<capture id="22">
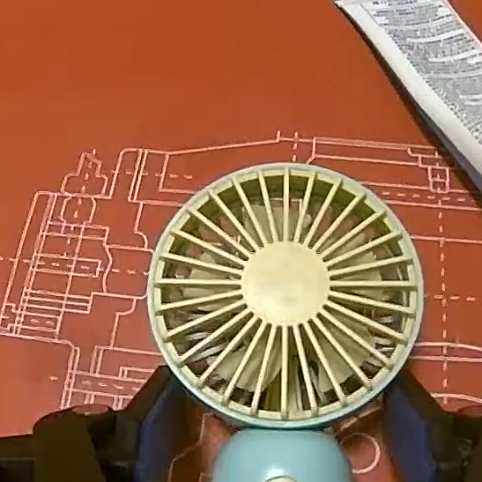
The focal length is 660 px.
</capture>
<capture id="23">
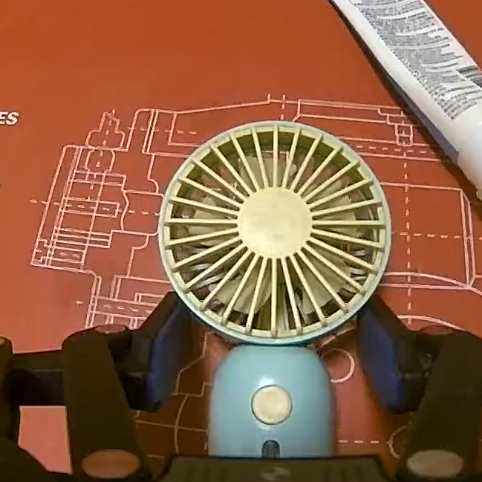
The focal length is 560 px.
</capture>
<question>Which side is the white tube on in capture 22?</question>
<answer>right</answer>
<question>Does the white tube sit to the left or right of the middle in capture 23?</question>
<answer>right</answer>
